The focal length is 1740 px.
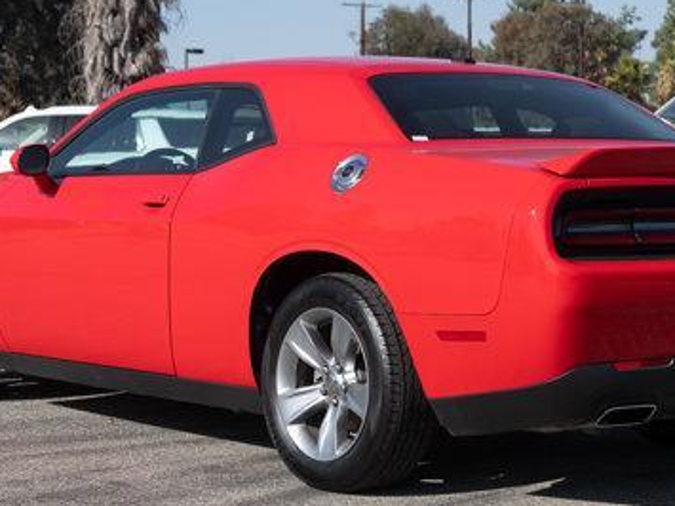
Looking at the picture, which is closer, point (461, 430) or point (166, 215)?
point (461, 430)

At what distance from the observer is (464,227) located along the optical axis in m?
5.41

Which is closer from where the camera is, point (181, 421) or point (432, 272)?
point (432, 272)

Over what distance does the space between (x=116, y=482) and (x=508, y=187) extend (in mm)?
1862

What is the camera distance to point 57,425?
24.7ft

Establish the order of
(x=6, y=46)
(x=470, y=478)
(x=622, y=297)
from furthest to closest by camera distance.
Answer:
1. (x=6, y=46)
2. (x=470, y=478)
3. (x=622, y=297)

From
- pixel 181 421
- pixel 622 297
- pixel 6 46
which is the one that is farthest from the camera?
pixel 6 46

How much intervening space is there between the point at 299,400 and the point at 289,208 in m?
0.67

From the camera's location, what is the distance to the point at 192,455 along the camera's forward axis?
674 centimetres

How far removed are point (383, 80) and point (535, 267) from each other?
4.80 ft

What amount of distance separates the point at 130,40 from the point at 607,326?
33158 millimetres

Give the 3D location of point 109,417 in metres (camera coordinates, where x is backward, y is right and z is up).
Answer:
(-7.76, -1.01, -0.73)

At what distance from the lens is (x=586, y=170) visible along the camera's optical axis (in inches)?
210

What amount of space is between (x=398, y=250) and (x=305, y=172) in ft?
2.09

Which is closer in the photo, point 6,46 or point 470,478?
point 470,478

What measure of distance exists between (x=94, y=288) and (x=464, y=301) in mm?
2080

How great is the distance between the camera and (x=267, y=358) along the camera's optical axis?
242 inches

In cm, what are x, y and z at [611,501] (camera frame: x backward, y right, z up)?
(-583, 92, -83)

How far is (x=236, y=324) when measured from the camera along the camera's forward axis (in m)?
6.30

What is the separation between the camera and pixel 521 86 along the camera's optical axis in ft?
22.2

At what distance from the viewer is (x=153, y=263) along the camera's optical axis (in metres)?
6.65

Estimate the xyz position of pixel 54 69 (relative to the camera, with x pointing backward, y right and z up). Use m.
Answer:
(-46.89, -7.59, 4.92)

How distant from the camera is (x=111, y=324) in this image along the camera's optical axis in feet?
22.7
